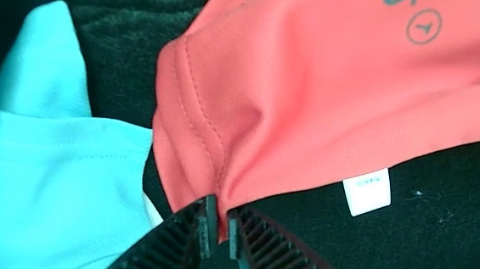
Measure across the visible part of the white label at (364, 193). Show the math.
True size ≈ 2.4 cm
Endpoints: (347, 198), (390, 187)
Size in pixels = sqrt((390 - 347)^2 + (198 - 187)^2) = 44 px
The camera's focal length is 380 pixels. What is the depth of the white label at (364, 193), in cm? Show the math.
Distance from the camera = focal length * true size / size in pixels = 380 * 2.4 / 44 = 20.7 cm
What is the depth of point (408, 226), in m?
0.22
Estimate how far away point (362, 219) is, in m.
0.22
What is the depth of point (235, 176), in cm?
14.5
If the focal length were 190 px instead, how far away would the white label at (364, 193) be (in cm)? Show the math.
Distance from the camera = focal length * true size / size in pixels = 190 * 2.4 / 44 = 10.4 cm
